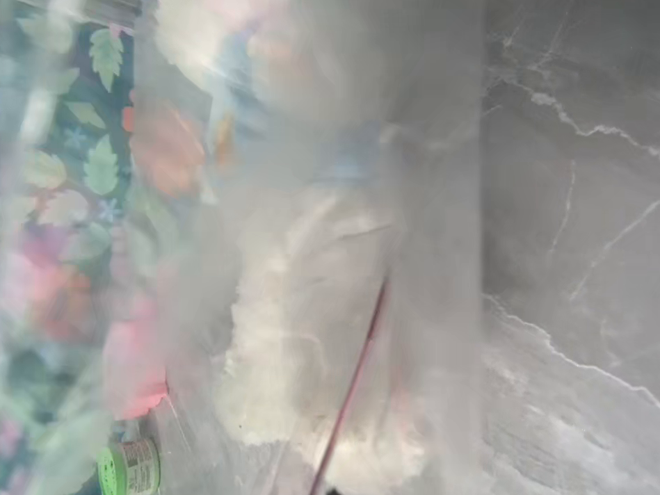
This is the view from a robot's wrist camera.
Q: Between the green-capped bottle seen at (132, 473) and the spot at (657, 280), which is at greater depth?
A: green-capped bottle seen at (132, 473)
Q: Depth estimate for the spot at (563, 59), please. In inches, please. Number only.
A: 8.9
Q: Tell me the depth offset from the spot at (633, 350) to the spot at (13, 52). In inches, please. Number only.
A: 13.3
Q: For this image, determine the depth of the spot at (558, 38). In inches, please. Number only.
A: 9.0
Q: Less than 4 inches between the lens and the spot at (558, 247)? (yes/no)
A: no
